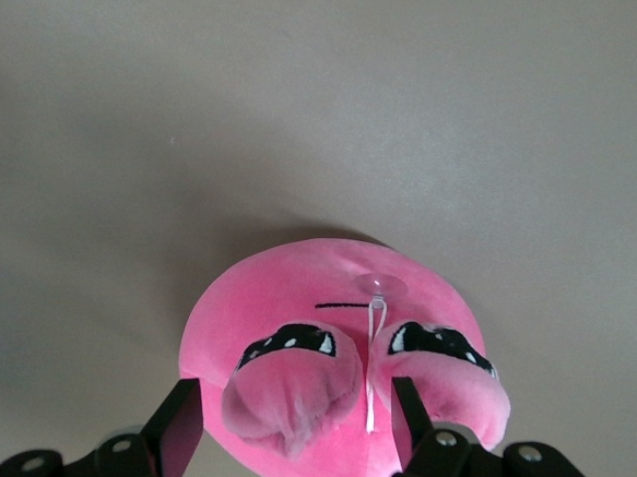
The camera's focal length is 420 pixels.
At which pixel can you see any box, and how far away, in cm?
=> not found
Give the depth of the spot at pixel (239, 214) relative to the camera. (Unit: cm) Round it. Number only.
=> 31
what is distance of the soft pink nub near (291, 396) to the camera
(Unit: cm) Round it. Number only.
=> 14
